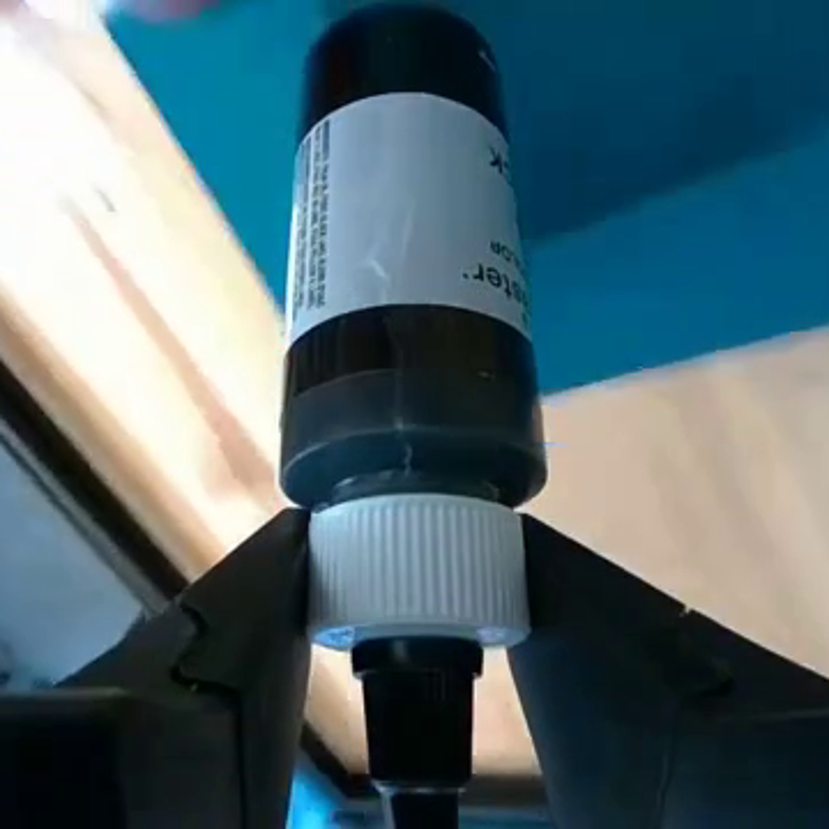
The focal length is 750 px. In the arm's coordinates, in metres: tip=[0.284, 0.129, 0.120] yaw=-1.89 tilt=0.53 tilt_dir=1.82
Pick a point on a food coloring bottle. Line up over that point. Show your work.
Food coloring bottle: at (404, 275)
Going straight down, the gripper lands at: (580, 280)
Error right in the image ~ -0.006 m
Error up in the image ~ 0.040 m
Image right, in the arm's axes = (cos(yaw), sin(yaw)) = (cos(-1.89), sin(-1.89)) = (-0.314, -0.949)
Image up, in the arm's axes = (-sin(yaw), cos(yaw)) = (0.949, -0.314)
Move = error right * image right + error up * image up = -0.006 * (-0.314, -0.949) + 0.040 * (0.949, -0.314) = (0.040, -0.007) m
Goal = tip + move = (0.284, 0.129) + (0.040, -0.007) = (0.324, 0.122) m
Length of the move = sqrt(0.040**2 + (-0.007)**2) = 0.041 m
Lined up before moving (within 0.02 m)? 0.041 >= 0.02, so no
